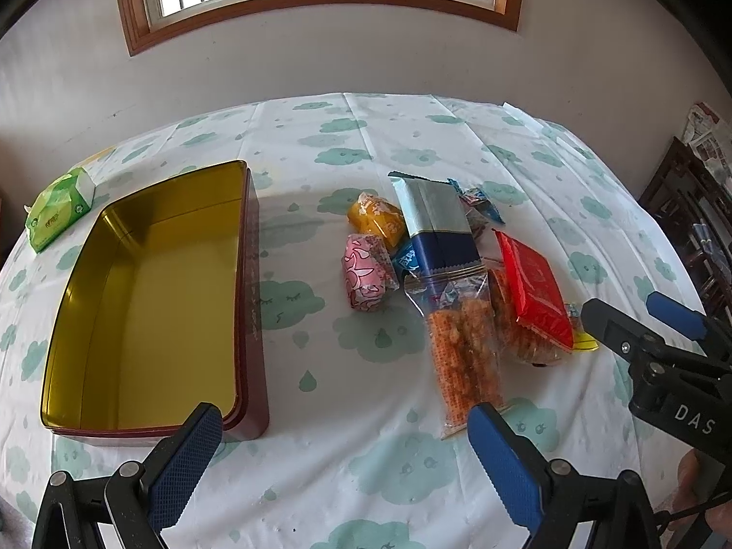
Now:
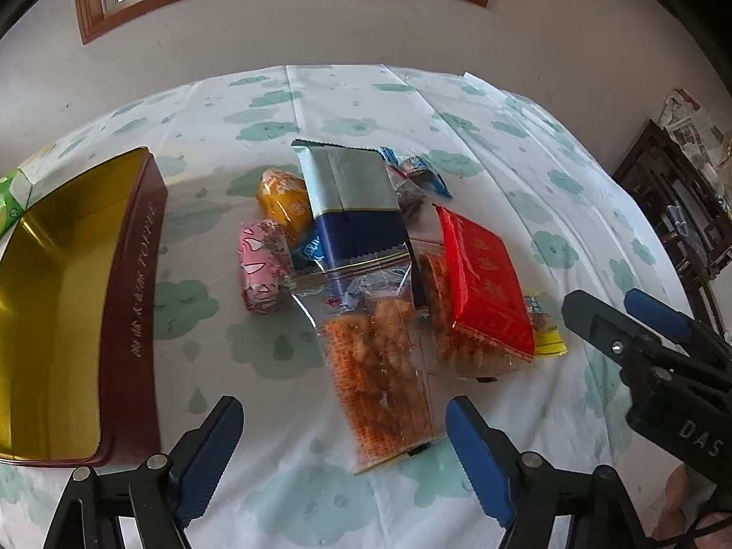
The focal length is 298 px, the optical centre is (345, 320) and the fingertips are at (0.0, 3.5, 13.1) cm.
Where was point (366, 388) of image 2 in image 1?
[458, 364]
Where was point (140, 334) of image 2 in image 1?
[255, 322]
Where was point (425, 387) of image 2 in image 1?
[498, 366]
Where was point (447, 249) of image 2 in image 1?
[507, 265]
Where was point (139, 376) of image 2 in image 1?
[257, 356]
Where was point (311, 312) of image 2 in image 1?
[419, 305]
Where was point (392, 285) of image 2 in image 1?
[474, 288]
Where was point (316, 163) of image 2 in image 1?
[411, 192]
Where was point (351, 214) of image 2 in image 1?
[439, 234]
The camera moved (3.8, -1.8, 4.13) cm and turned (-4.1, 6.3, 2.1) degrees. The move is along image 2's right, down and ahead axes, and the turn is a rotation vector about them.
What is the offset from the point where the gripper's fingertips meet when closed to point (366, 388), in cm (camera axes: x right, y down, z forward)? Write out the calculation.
In image 1: (458, 364)
Lens distortion: too large to triangulate
Depth ≈ 12.6 cm
Right of the camera = (x - centre x) · depth / focal length = (366 - 345) · 12.6 / 298 = 0.9 cm
Down from the camera = (y - centre y) · depth / focal length = (388 - 320) · 12.6 / 298 = 2.9 cm
From the fingertips = (right, down, depth) - fingertips = (0.9, 2.9, 12.6) - (0.0, 3.5, 13.1) = (0.9, -0.6, -0.5) cm
Between the fingers? yes
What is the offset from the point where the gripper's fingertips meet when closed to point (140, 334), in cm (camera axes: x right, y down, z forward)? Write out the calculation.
In image 1: (255, 322)
Lens distortion: too large to triangulate
Depth ≈ 14.1 cm
Right of the camera ≈ -11.8 cm
Down from the camera ≈ 0.8 cm
From the fingertips = (right, down, depth) - fingertips = (-11.8, 0.8, 14.1) - (0.0, 3.5, 13.1) = (-11.8, -2.7, 1.0) cm
Between the fingers? no
